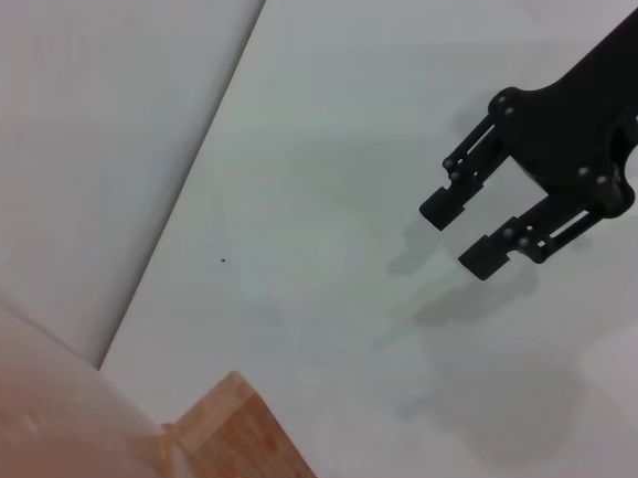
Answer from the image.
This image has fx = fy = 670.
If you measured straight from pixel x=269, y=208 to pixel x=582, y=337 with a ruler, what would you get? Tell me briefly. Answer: About 220 mm, straight-line.
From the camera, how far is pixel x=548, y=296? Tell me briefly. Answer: It's roughly 397 mm from the lens.
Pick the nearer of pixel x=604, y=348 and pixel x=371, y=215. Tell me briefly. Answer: Looks like pixel x=604, y=348.
